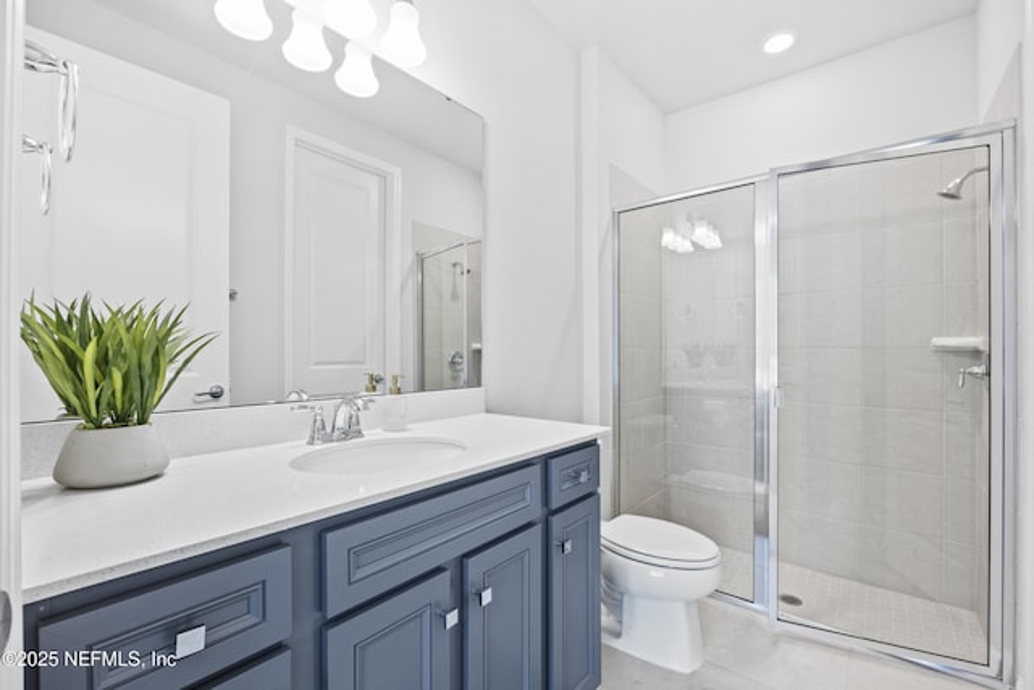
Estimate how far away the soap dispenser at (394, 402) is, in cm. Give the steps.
Endpoints: (395, 373), (394, 431)
Actual span ≈ 18.1 cm
Span in pixels = √((395 - 394)² + (431 - 373)²) = 58 px
Focal length ≈ 480 px
Depth = focal length × actual span / span in pixels = 480 × 18.1 / 58 = 149.8 cm
